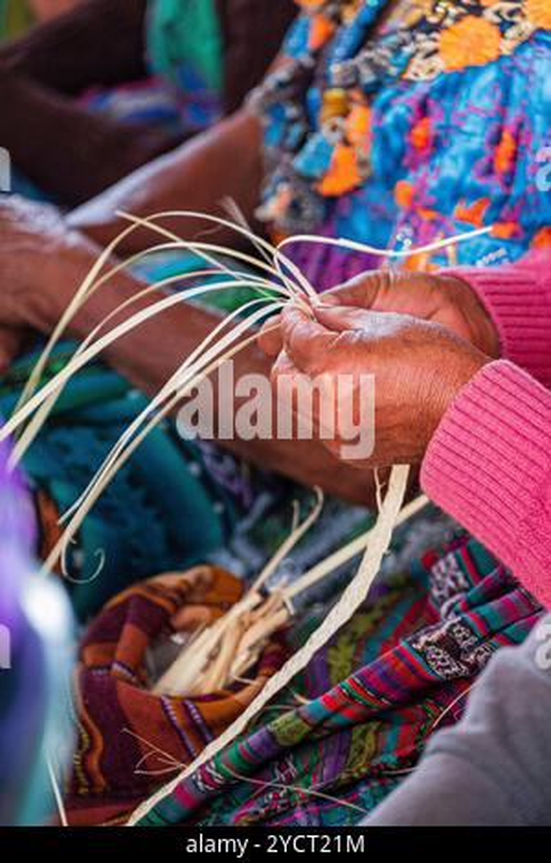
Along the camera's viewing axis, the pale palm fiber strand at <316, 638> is 99.5 cm out.
